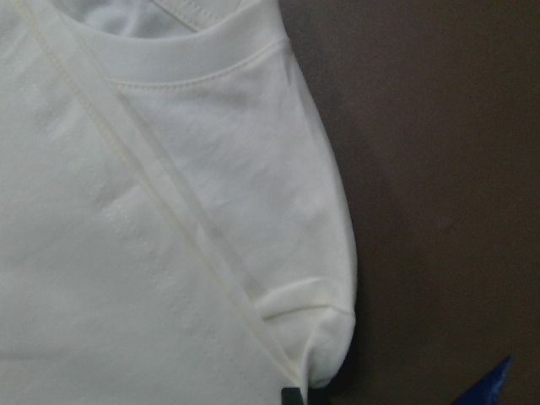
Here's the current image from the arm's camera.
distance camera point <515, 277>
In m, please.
Approx. 0.156 m.

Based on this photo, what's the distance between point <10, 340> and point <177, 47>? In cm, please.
Approx. 13.9 cm.

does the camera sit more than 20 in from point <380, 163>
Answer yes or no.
No.

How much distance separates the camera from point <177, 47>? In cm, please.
Approx. 16.9 cm.

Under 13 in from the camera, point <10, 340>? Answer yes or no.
Yes.

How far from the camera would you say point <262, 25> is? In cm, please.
Approx. 16.8 cm.

